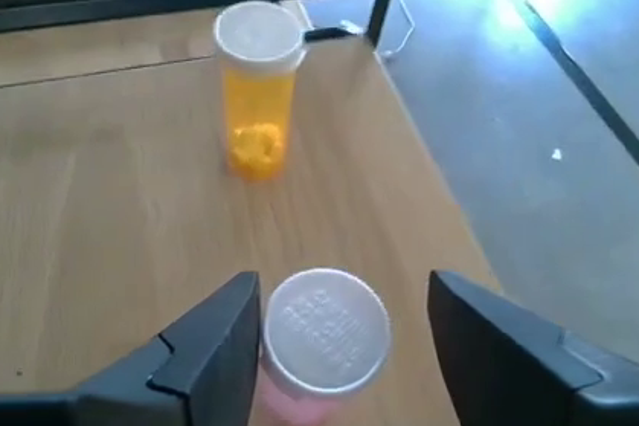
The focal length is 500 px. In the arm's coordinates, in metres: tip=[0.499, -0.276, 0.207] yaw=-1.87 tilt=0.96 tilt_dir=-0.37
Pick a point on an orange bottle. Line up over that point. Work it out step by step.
Orange bottle: at (258, 90)
Where the gripper would land: (352, 289)
Offset right in the image ≈ -0.024 m
Offset up in the image ≈ 0.067 m
Image right, in the arm's axes = (cos(yaw), sin(yaw)) = (cos(-1.87), sin(-1.87)) = (-0.295, -0.956)
Image up, in the arm's axes = (-sin(yaw), cos(yaw)) = (0.956, -0.295)
Move = offset right * image right + offset up * image up = -0.024 * (-0.295, -0.956) + 0.067 * (0.956, -0.295) = (0.071, 0.003) m
Target = tip + move = (0.499, -0.276) + (0.071, 0.003) = (0.570, -0.273) m
Length of the move = sqrt(0.071^2 + 0.003^2) = 0.071 m
Lined up before moving (within 0.02 m)? 0.071 >= 0.02, so no
